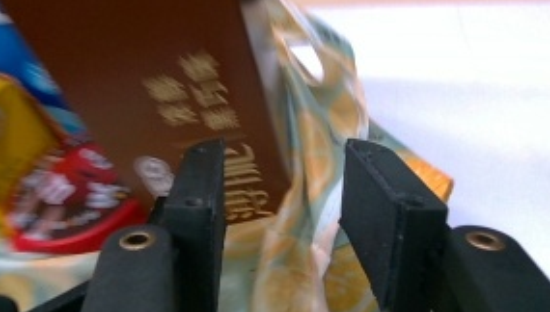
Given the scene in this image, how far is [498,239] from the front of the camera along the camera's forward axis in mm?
70

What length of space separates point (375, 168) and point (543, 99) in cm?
23.4

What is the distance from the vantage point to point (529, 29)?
1.039 feet

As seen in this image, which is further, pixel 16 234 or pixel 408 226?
pixel 16 234

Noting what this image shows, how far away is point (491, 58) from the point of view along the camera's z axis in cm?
30.0

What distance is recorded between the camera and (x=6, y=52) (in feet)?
0.58

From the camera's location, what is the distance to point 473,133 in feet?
0.84

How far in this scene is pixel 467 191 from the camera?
0.23 metres

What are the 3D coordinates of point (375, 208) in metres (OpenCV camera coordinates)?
(0.019, 0.010, 0.082)

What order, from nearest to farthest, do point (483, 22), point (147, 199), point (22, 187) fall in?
point (147, 199)
point (22, 187)
point (483, 22)

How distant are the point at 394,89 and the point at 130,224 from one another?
208 millimetres

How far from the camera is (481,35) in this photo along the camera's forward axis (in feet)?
1.05

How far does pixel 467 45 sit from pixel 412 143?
11.2cm

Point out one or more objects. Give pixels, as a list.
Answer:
- brown carton (130, 31)

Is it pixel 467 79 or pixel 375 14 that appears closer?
pixel 467 79

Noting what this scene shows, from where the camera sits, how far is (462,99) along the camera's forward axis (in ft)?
0.91

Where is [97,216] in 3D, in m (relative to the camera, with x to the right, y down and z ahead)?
(-0.065, 0.022, 0.150)
